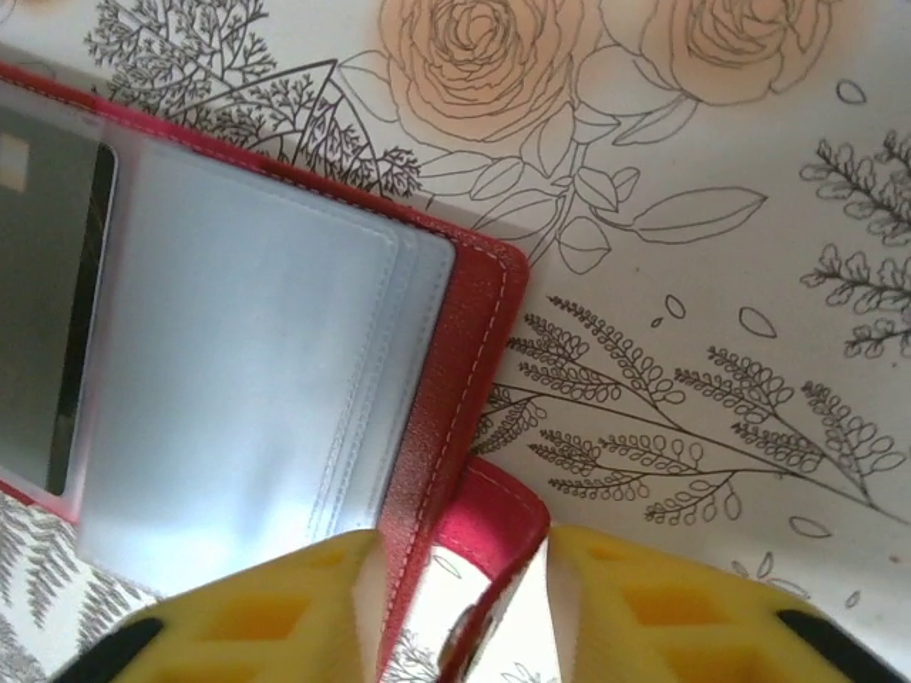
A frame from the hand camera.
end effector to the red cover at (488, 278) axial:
1.0 inches
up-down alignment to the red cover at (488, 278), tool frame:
up: 1.6 inches
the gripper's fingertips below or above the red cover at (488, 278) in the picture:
below
